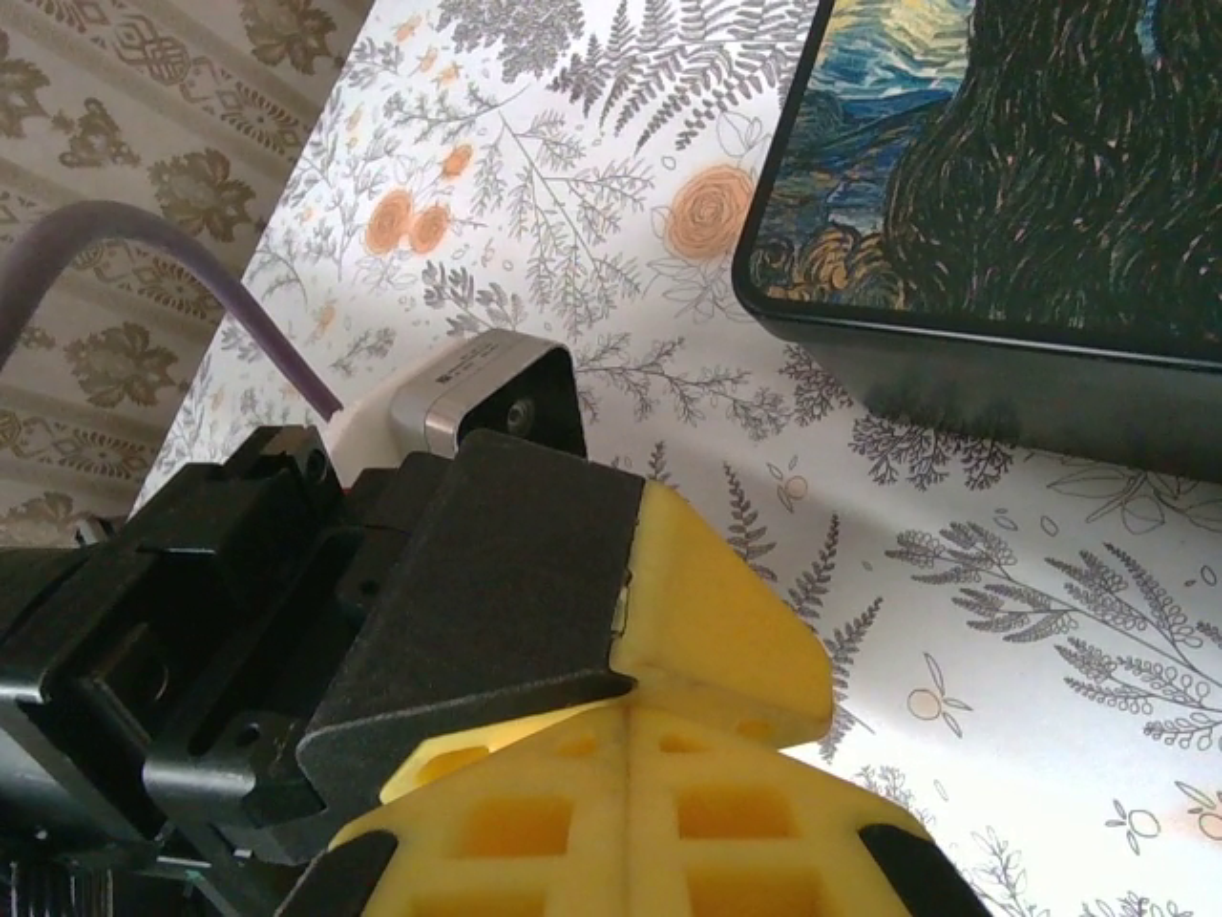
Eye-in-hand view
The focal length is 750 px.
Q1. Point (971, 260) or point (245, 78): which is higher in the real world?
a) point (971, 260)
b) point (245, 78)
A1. a)

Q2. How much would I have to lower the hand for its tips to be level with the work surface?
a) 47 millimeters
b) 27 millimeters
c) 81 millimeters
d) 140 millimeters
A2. d)

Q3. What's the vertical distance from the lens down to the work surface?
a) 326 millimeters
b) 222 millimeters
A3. b)

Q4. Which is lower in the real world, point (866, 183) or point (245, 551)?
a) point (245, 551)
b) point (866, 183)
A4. b)

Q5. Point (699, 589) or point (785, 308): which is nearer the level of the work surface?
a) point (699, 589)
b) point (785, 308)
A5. b)

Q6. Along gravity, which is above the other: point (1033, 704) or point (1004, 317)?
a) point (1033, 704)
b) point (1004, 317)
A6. b)

